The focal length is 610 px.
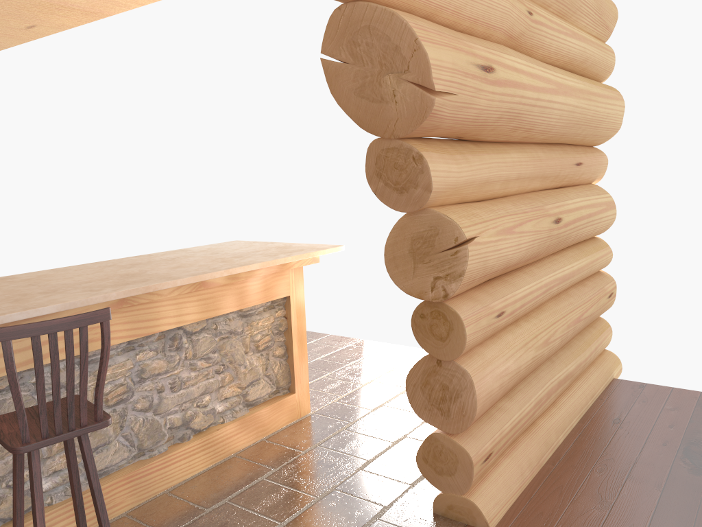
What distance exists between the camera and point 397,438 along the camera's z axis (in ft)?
13.6

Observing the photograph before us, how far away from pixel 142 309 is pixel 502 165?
2160 mm

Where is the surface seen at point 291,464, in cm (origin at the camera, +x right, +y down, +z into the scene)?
(-38, 127, 384)

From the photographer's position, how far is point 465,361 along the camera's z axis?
3067mm

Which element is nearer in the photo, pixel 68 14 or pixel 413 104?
pixel 413 104

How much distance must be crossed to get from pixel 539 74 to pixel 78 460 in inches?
129

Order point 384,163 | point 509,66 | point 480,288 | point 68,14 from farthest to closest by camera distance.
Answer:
point 68,14
point 480,288
point 509,66
point 384,163

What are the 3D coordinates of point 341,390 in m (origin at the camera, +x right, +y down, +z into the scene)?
(-0.08, 1.07, 5.12)

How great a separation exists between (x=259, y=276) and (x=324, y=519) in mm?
1599

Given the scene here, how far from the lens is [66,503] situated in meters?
3.09

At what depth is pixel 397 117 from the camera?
2599 mm

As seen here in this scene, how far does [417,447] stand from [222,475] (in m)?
1.26

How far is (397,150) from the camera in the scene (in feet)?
8.94

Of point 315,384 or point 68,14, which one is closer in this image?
point 68,14

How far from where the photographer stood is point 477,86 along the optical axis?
108 inches

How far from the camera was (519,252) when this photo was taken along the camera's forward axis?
3.35 m

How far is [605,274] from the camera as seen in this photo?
527cm

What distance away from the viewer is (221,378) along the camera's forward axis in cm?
399

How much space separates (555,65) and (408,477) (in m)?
2.90

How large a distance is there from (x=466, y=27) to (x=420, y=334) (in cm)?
154

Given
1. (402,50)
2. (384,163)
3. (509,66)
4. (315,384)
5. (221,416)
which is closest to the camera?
(402,50)

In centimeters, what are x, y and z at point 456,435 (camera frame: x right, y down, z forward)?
(54, 89, 314)
